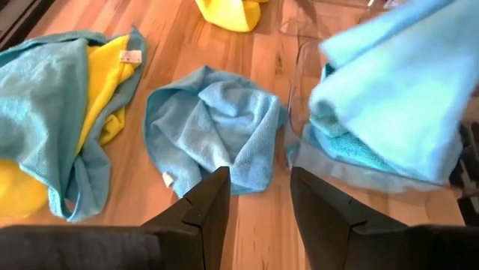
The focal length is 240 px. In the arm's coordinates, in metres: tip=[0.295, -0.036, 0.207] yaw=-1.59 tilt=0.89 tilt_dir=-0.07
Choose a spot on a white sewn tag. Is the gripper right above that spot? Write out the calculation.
White sewn tag: pixel (130, 56)
Where the gripper would land: (239, 244)
Offset right in the picture ≈ -0.176 m
Offset up in the picture ≈ 0.266 m
Picture right, in the arm's axes = (cos(yaw), sin(yaw)) = (cos(-1.59), sin(-1.59)) = (-0.019, -1.000)
Picture up, in the arm's axes = (-sin(yaw), cos(yaw)) = (1.000, -0.019)
Move = offset right × picture right + offset up × picture up = -0.176 × (-0.019, -1.000) + 0.266 × (1.000, -0.019) = (0.269, 0.171) m
New position = tip + move = (0.295, -0.036) + (0.269, 0.171) = (0.564, 0.135) m
Length of the move = √(0.269² + 0.171²) = 0.319 m
Lined up (within 0.02 m)? 0.319 ≥ 0.02, so no
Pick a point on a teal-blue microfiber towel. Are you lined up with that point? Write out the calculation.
Teal-blue microfiber towel: pixel (215, 118)
Where the gripper would land: (239, 244)
Offset right in the picture ≈ -0.037 m
Offset up in the picture ≈ 0.167 m
Picture right, in the arm's axes = (cos(yaw), sin(yaw)) = (cos(-1.59), sin(-1.59)) = (-0.019, -1.000)
Picture up, in the arm's axes = (-sin(yaw), cos(yaw)) = (1.000, -0.019)
Move = offset right × picture right + offset up × picture up = -0.037 × (-0.019, -1.000) + 0.167 × (1.000, -0.019) = (0.168, 0.034) m
New position = tip + move = (0.295, -0.036) + (0.168, 0.034) = (0.463, -0.002) m
Length of the move = √(0.168² + 0.034²) = 0.171 m
Lined up (within 0.02 m)? 0.171 ≥ 0.02, so no
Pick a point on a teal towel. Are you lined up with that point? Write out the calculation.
Teal towel: pixel (43, 64)
Where the gripper would land: (239, 244)
Offset right in the picture ≈ -0.270 m
Offset up in the picture ≈ 0.210 m
Picture right, in the arm's axes = (cos(yaw), sin(yaw)) = (cos(-1.59), sin(-1.59)) = (-0.019, -1.000)
Picture up, in the arm's axes = (-sin(yaw), cos(yaw)) = (1.000, -0.019)
Move = offset right × picture right + offset up × picture up = -0.270 × (-0.019, -1.000) + 0.210 × (1.000, -0.019) = (0.215, 0.266) m
New position = tip + move = (0.295, -0.036) + (0.215, 0.266) = (0.510, 0.230) m
Length of the move = √(0.215² + 0.266²) = 0.342 m
Lined up (within 0.02 m)? 0.342 ≥ 0.02, so no
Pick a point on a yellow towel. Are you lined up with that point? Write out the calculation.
Yellow towel: pixel (235, 14)
Where the gripper would land: (239, 244)
Offset right in the picture ≈ -0.011 m
Offset up in the picture ≈ 0.381 m
Picture right, in the arm's axes = (cos(yaw), sin(yaw)) = (cos(-1.59), sin(-1.59)) = (-0.019, -1.000)
Picture up, in the arm's axes = (-sin(yaw), cos(yaw)) = (1.000, -0.019)
Move = offset right × picture right + offset up × picture up = -0.011 × (-0.019, -1.000) + 0.381 × (1.000, -0.019) = (0.381, 0.004) m
New position = tip + move = (0.295, -0.036) + (0.381, 0.004) = (0.676, -0.032) m
Length of the move = √(0.381² + 0.004²) = 0.381 m
Lined up (within 0.02 m)? 0.381 ≥ 0.02, so no
